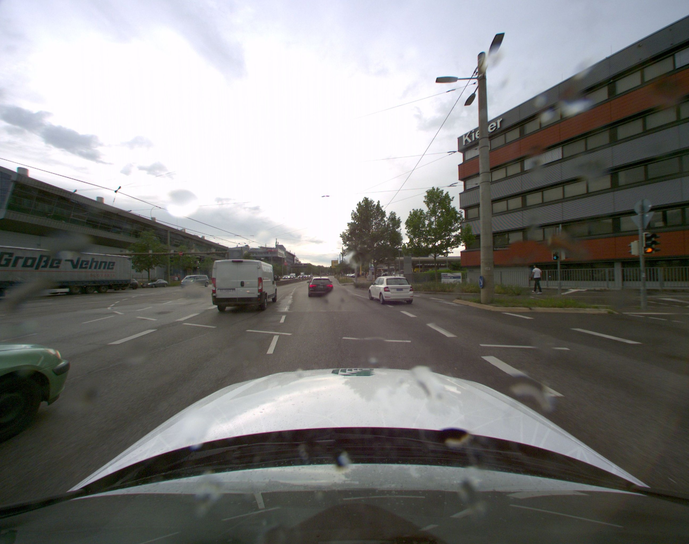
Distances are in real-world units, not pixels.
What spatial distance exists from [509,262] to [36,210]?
2630 inches

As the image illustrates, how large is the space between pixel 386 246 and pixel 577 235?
1845 centimetres

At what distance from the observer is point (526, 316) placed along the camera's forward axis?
29.3ft

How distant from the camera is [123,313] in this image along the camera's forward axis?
1123cm

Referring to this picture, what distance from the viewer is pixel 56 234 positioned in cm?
4437

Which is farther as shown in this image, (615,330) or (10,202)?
(10,202)

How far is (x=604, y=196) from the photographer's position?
75.4 feet

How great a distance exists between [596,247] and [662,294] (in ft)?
36.4

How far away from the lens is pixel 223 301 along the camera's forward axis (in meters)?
10.2

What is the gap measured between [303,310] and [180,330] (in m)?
5.01

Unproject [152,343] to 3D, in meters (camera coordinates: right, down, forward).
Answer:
(-4.74, 1.72, 6.20)

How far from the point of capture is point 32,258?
2134 centimetres

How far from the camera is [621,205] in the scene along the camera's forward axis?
22.1m

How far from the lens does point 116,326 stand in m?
8.21

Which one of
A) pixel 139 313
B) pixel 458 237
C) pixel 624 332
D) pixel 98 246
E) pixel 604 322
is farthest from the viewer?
pixel 98 246

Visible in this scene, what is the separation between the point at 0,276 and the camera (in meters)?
19.5

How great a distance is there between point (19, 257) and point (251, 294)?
24631 millimetres

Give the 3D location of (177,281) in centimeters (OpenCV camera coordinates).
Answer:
(-4336, 267, 6521)

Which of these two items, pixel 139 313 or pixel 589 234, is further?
pixel 589 234

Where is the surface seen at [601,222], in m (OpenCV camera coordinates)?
(23.07, -4.30, 23.59)

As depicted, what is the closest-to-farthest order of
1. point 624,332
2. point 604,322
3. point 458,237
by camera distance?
1. point 624,332
2. point 604,322
3. point 458,237

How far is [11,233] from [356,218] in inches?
2093
